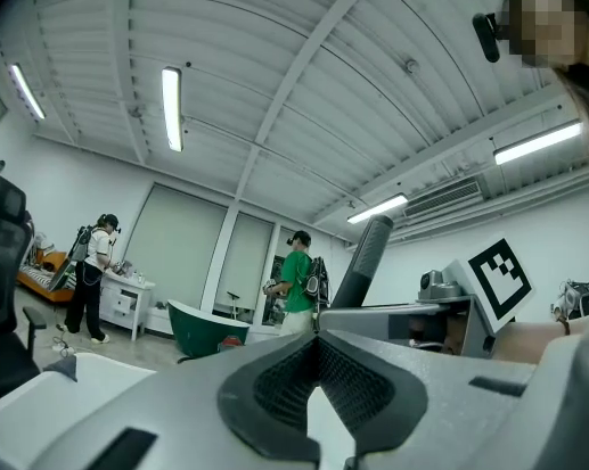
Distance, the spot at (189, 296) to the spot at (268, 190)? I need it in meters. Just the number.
2.40
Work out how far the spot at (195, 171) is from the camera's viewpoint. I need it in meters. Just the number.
2.99
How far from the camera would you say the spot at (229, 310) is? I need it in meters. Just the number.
2.96
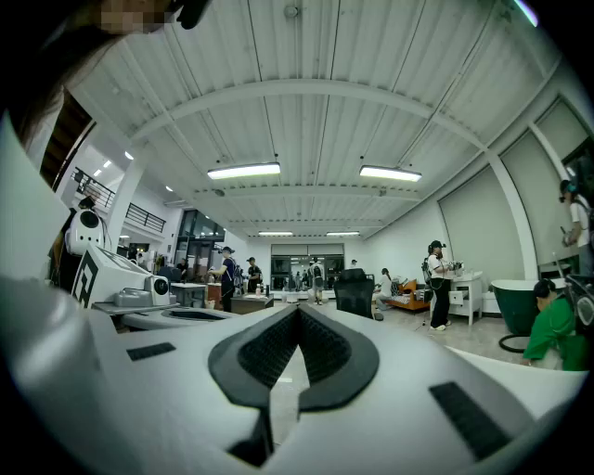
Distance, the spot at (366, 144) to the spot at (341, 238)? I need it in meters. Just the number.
3.67
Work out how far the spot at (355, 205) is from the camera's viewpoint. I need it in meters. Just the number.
3.70
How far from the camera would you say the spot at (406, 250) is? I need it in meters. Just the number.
3.67
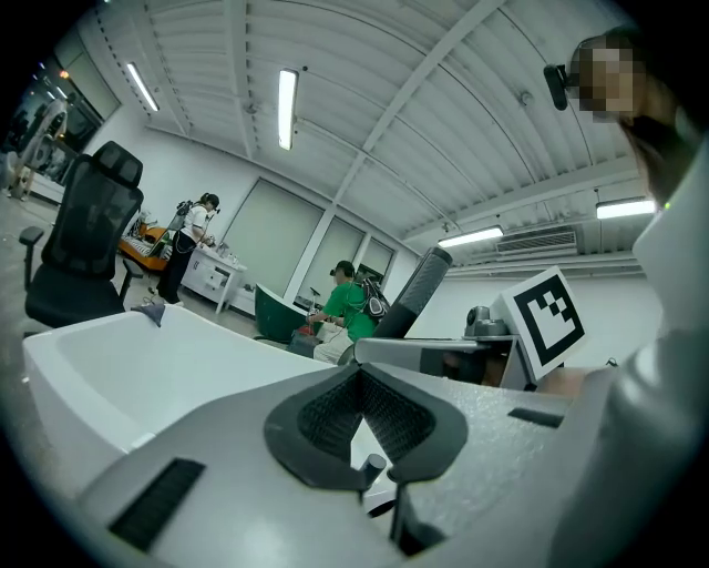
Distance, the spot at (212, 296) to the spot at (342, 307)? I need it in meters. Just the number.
2.13
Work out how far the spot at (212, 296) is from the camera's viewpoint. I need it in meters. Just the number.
2.08
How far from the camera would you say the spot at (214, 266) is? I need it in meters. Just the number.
2.08
